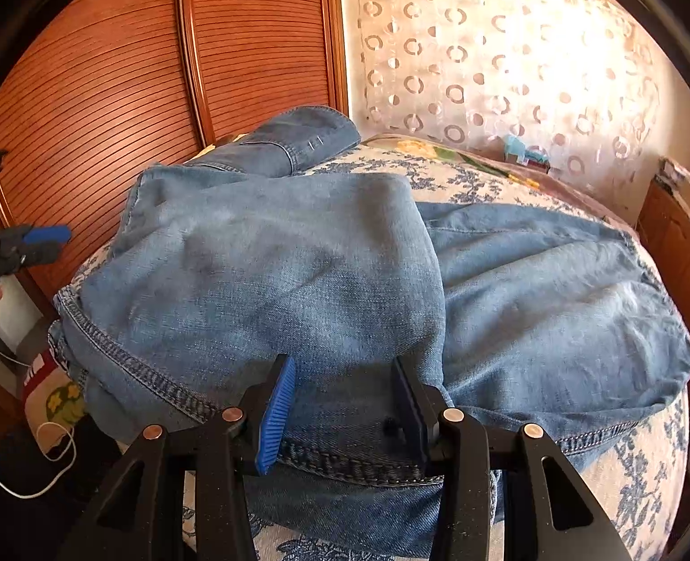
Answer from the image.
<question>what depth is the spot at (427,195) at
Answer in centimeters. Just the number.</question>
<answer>30.0</answer>
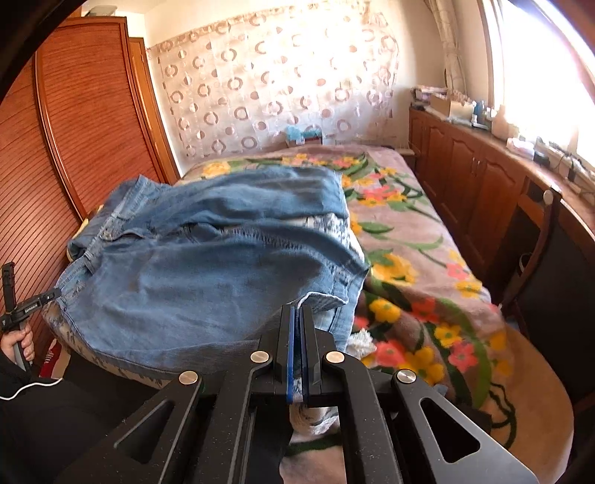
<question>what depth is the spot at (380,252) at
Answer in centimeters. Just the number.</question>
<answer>68.3</answer>
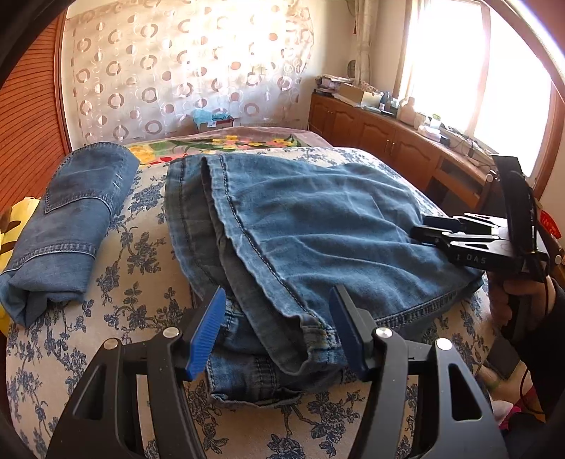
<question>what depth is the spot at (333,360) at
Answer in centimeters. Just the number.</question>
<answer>10.2</answer>
